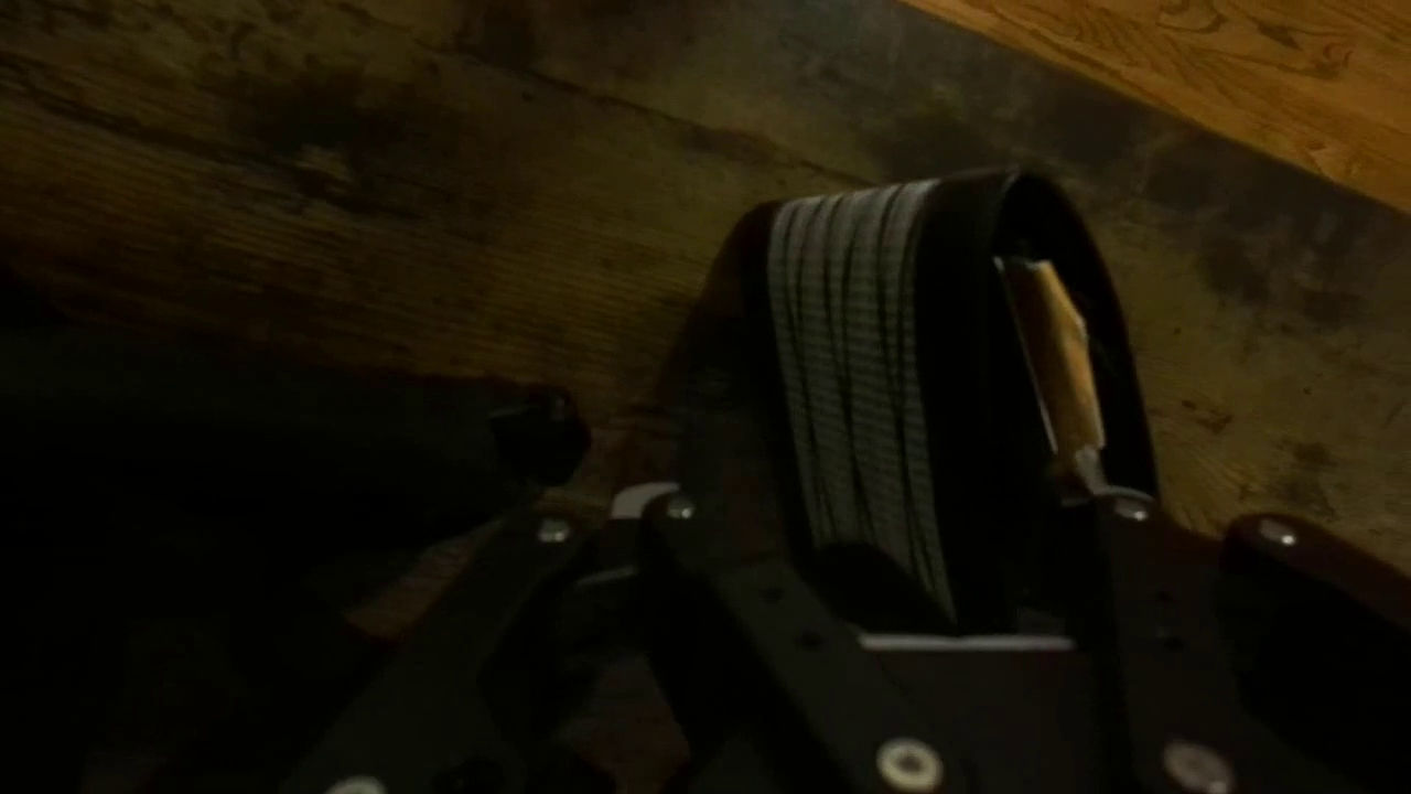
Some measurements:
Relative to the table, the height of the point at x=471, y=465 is 0.066 m.
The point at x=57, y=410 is 0.095 m above the table.
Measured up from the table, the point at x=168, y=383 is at 0.087 m.
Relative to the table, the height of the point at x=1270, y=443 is 0.000 m.
